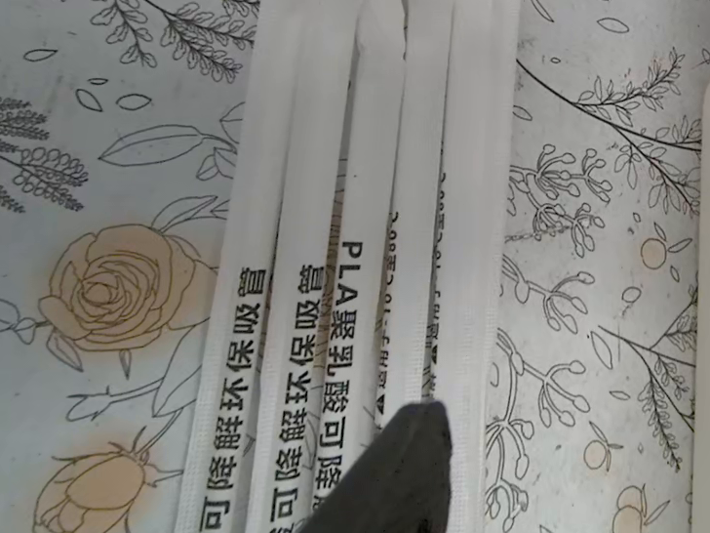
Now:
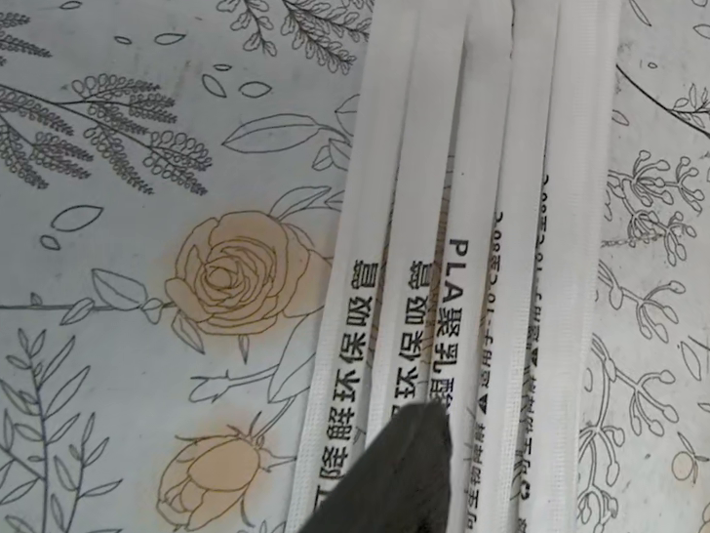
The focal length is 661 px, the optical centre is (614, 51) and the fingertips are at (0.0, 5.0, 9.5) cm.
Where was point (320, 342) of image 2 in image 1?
[207, 351]
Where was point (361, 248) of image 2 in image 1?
[248, 255]
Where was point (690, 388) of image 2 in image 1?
[601, 376]
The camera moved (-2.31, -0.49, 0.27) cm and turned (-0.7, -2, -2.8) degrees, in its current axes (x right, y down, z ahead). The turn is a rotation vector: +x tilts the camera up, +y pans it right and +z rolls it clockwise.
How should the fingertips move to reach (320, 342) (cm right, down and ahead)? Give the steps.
Same point in image 1: (207, 351)
Lens distortion: small
Without the rotation = (207, 351) rotated by (0.7, 2, 2.8) degrees = (227, 316)
Disparity in x = 227 - 320 = -93 px
Pixels from centre = 227 - 614 = -387 px
Depth = (focal length × move right - pixels from centre × move ahead) / disparity = (661 × (-2.31) - (-387) × 0.27) / (-93) = (-1526.91 - (-104.49)) / (-93) = -1422.42 / (-93) = 15.3 cm
Right of the camera ≈ -6.9 cm
Down from the camera ≈ 6.3 cm
From the fingertips = (right, down, depth) - fingertips = (-6.9, 6.3, 15.3) - (0.0, 5.0, 9.5) = (-6.9, 1.3, 5.8) cm
Between the fingers? no
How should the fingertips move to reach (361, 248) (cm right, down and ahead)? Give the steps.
Same point in image 1: (248, 255)
Lens distortion: small
Without the rotation = (248, 255) rotated by (0.7, 2, 2.8) degrees = (270, 225)
Disparity in x = 270 - 361 = -91 px
Pixels from centre = 270 - 614 = -344 px
Depth = (focal length × move right - pixels from centre × move ahead) / disparity = (661 × (-2.31) - (-344) × 0.27) / (-91) = (-1526.91 - (-92.88)) / (-91) = -1434.03 / (-91) = 15.8 cm
Right of the camera ≈ -6.1 cm
Down from the camera ≈ 4.4 cm
From the fingertips = (right, down, depth) - fingertips = (-6.1, 4.4, 15.8) - (0.0, 5.0, 9.5) = (-6.1, -0.6, 6.3) cm
Between the fingers? no
